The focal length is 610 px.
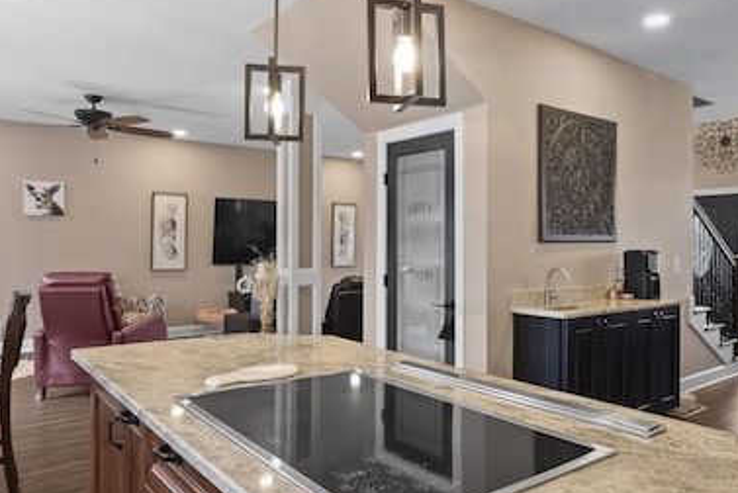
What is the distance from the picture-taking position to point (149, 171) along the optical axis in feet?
27.2

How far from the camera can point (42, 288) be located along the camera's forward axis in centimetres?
516

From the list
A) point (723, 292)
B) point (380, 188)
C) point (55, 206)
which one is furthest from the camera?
point (55, 206)

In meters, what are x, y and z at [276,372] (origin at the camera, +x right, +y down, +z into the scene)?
(-0.27, 0.38, 1.88)

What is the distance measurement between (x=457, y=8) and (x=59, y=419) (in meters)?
4.01

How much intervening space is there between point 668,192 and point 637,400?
193 cm

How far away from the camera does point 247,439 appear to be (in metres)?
1.30

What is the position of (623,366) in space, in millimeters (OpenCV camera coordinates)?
(1717, 812, 3919)

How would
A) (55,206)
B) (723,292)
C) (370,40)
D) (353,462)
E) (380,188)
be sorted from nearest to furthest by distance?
(353,462)
(370,40)
(380,188)
(723,292)
(55,206)

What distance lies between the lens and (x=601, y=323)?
12.4 ft

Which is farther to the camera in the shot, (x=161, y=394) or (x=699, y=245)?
(x=699, y=245)

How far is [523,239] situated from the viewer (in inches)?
154

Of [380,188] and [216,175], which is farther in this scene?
[216,175]

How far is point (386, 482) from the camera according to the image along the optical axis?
3.50 feet

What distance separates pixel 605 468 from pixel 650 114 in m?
4.44

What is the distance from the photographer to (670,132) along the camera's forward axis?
497 cm

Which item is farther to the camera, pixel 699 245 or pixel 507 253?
pixel 699 245

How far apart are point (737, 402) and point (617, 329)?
5.53 feet

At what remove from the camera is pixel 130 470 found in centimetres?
178

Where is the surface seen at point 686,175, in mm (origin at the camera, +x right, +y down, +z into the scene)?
(2830, -638, 5121)

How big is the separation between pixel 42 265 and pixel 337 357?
6497 millimetres

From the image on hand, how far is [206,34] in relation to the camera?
4.45 meters

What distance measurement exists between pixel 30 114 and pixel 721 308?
7871mm
